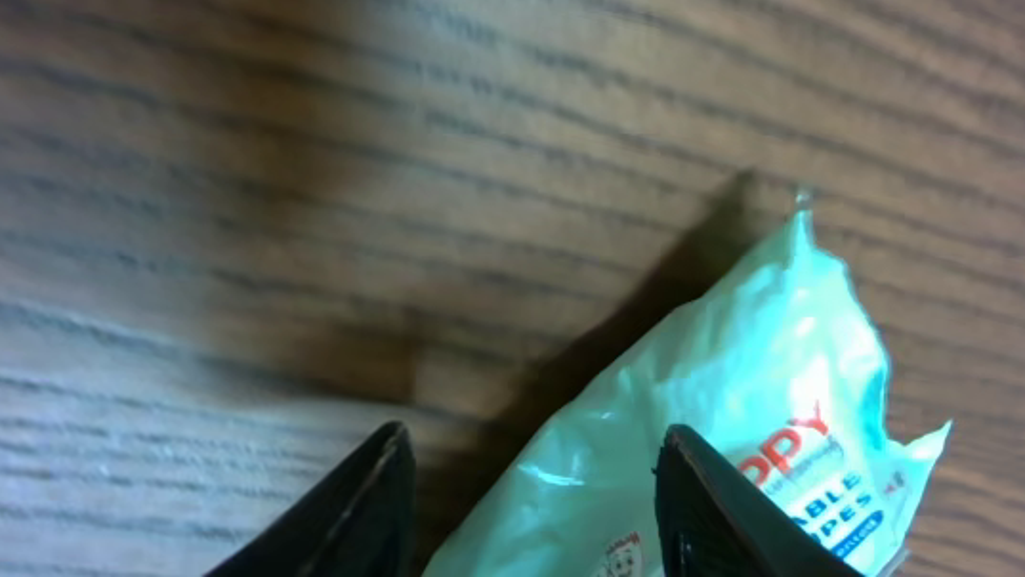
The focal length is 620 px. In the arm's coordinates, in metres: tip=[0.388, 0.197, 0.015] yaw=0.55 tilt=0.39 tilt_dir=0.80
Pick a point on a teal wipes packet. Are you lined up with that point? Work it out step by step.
Teal wipes packet: pixel (760, 365)
Spot straight below the gripper: (493, 390)
Offset right in the image ≈ 0.043 m
Offset up in the image ≈ 0.007 m
Image right, in the arm's axes = (cos(yaw), sin(yaw)) = (cos(0.55), sin(0.55)) = (0.853, 0.523)
Image up, in the arm's axes = (-sin(yaw), cos(yaw)) = (-0.523, 0.853)
Move = offset right · image right + offset up · image up = 0.043 · (0.853, 0.523) + 0.007 · (-0.523, 0.853) = (0.033, 0.028) m
Target = tip + move = (0.388, 0.197) + (0.033, 0.028) = (0.421, 0.225) m
Length of the move = √(0.033² + 0.028²) = 0.043 m
Lined up (within 0.02 m)? 0.043 ≥ 0.02, so no
